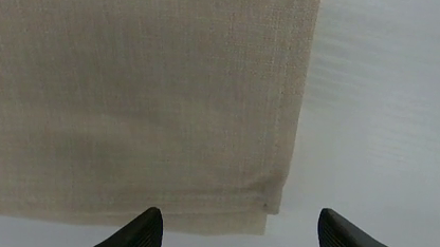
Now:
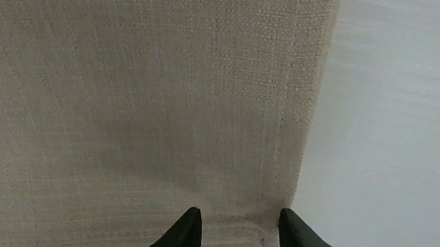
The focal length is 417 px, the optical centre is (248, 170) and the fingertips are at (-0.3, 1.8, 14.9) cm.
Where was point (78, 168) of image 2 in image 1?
[112, 137]
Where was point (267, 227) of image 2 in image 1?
[269, 194]
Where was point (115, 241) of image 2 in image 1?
[138, 204]
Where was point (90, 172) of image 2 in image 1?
[121, 142]
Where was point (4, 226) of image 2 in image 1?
[47, 185]
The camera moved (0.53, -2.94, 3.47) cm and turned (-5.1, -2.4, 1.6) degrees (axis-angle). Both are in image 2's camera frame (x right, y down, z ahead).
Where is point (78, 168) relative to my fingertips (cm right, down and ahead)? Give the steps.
Same point in image 1: (112, 137)
Lens distortion: small
With the camera's turn undone = (112, 137) rotated by (5.1, 2.4, -1.6) degrees = (128, 104)
Parallax in y = 104 - 168 = -64 px
Pixels from centre = 104 - 170 = -66 px
Depth = (focal length * move down - pixels from centre * move ahead) / parallax = (417 * (-2.94) - (-66) * 3.47) / (-64) = (-1225.98 - (-229.02)) / (-64) = -996.96 / (-64) = 15.6 cm
Right of the camera = (x - centre x) * depth / focal length = (78 - 248) * 15.6 / 417 = -6.4 cm
Down from the camera = (y - centre y) * depth / focal length = (168 - 170) * 15.6 / 417 = -0.1 cm
From the fingertips = (right, down, depth) - fingertips = (-6.4, -0.1, 15.6) - (-0.3, 1.8, 14.9) = (-6.1, -1.9, 0.7) cm
Between the fingers? no
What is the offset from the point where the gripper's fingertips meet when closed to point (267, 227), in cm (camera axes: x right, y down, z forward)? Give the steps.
Same point in image 1: (269, 194)
Lens distortion: small
With the camera's turn undone = (269, 194) rotated by (5.1, 2.4, -1.6) degrees = (287, 156)
Parallax in y = 156 - 227 = -71 px
Pixels from centre = 156 - 170 = -14 px
Depth = (focal length * move down - pixels from centre * move ahead) / parallax = (417 * (-2.94) - (-14) * 3.47) / (-71) = (-1225.98 - (-48.58)) / (-71) = -1177.4 / (-71) = 16.6 cm
Right of the camera = (x - centre x) * depth / focal length = (267 - 248) * 16.6 / 417 = 0.8 cm
Down from the camera = (y - centre y) * depth / focal length = (227 - 170) * 16.6 / 417 = 2.3 cm
From the fingertips = (right, down, depth) - fingertips = (0.8, 2.3, 16.6) - (-0.3, 1.8, 14.9) = (1.1, 0.5, 1.7) cm
Between the fingers? maybe
